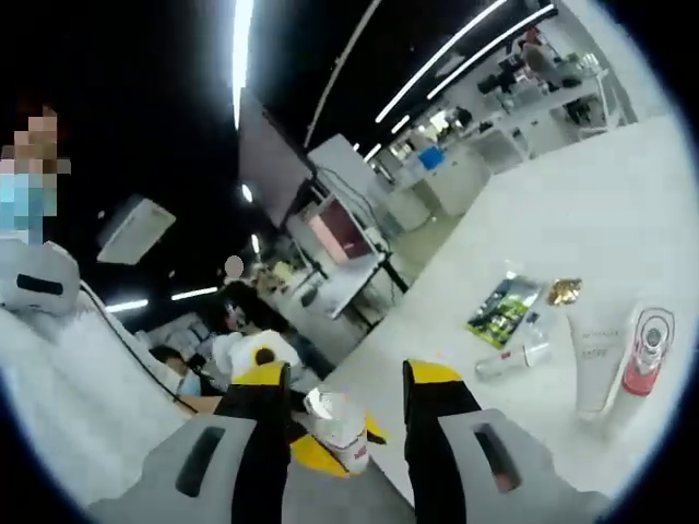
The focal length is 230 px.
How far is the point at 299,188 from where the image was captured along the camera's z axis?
61.7 cm

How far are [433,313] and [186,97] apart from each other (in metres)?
2.60

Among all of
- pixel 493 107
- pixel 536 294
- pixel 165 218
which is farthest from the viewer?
pixel 493 107

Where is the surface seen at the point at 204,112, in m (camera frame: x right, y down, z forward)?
(-1.511, -1.612, 1.748)

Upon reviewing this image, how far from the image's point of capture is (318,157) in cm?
440.3

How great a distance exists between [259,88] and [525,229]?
122.58 inches

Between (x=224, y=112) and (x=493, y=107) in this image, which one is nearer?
(x=224, y=112)

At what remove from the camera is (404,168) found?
3.29 metres

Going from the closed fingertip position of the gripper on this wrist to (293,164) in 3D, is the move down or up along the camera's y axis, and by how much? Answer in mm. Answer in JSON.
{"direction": "up", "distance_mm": 312}

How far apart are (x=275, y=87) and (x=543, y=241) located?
10.747 ft

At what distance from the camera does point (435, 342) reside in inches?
17.33

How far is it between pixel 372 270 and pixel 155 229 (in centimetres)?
291.0

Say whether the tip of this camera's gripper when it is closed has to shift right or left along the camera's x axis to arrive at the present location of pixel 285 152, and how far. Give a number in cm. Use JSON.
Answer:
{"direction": "left", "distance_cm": 16.9}

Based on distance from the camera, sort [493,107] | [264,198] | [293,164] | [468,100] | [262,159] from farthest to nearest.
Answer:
[468,100] > [493,107] > [264,198] > [262,159] > [293,164]

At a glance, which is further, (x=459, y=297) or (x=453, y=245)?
(x=453, y=245)

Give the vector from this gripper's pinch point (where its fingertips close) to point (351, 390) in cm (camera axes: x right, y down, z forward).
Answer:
(0.1, 24.7, 36.4)

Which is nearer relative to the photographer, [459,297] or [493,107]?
[459,297]

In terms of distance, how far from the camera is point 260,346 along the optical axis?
0.21 metres

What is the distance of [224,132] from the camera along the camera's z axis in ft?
7.40

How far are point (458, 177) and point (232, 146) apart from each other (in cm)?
293.9

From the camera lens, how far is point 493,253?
518 millimetres

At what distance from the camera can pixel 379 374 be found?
477 millimetres

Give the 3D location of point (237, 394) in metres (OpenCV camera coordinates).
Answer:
(-0.042, 0.052, 0.073)

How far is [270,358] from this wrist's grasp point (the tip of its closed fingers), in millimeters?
127

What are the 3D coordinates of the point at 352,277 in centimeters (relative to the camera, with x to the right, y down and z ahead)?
(2.1, 4.8, 76.2)

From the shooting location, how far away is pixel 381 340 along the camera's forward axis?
0.59 m

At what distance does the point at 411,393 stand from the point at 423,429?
0.02 metres
